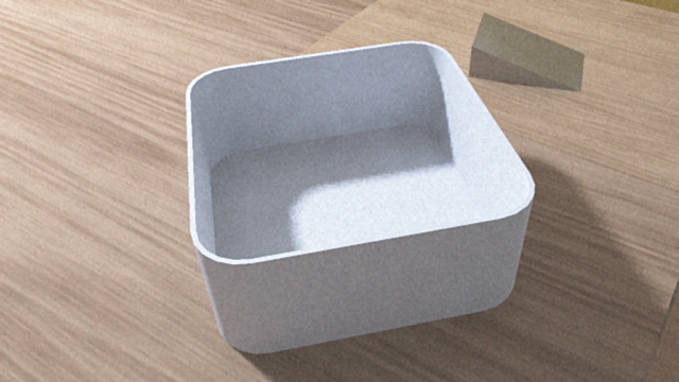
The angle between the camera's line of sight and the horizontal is 42 deg.
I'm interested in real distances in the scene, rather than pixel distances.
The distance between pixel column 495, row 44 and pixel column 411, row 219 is 212 mm.
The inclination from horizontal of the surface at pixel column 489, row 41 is 18 deg.
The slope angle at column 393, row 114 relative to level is 90 deg.
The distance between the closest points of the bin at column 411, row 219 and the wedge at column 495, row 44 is 87 mm.
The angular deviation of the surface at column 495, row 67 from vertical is 0 deg.
